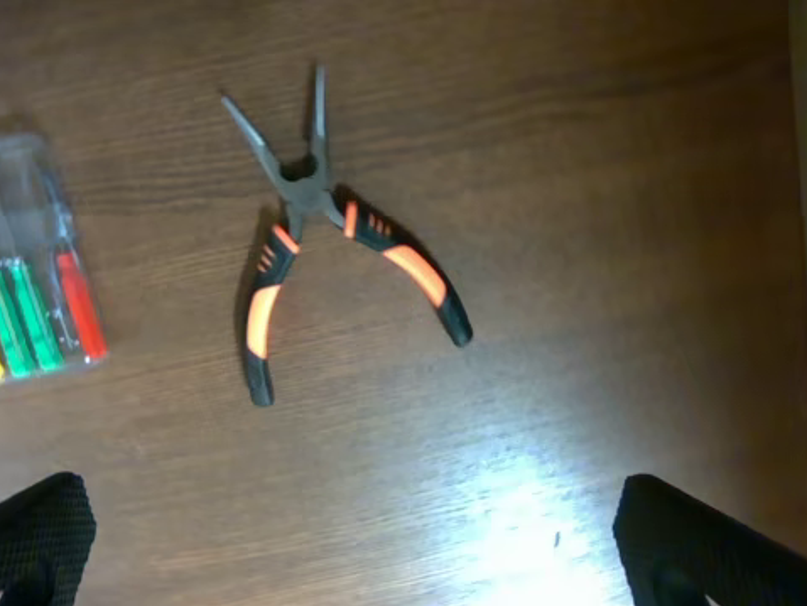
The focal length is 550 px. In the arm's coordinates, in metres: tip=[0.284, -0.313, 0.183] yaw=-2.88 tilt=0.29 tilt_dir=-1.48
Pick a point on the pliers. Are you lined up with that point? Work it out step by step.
Pliers: pixel (313, 196)
Where the gripper would land: (333, 316)
Gap right in the picture ≈ -0.011 m
Gap up in the picture ≈ 0.061 m
Picture right, in the arm's axes = (cos(yaw), sin(yaw)) = (cos(-2.88), sin(-2.88)) = (-0.966, -0.259)
Picture up, in the arm's axes = (-sin(yaw), cos(yaw)) = (0.259, -0.966)
Move = gap right × picture right + gap up × picture up = -0.011 × (-0.966, -0.259) + 0.061 × (0.259, -0.966) = (0.026, -0.056) m
New position = tip + move = (0.284, -0.313) + (0.026, -0.056) = (0.310, -0.369) m
Distance to move = √(0.026² + (-0.056)²) = 0.062 m
Lined up (within 0.02 m)? 0.062 ≥ 0.02, so no
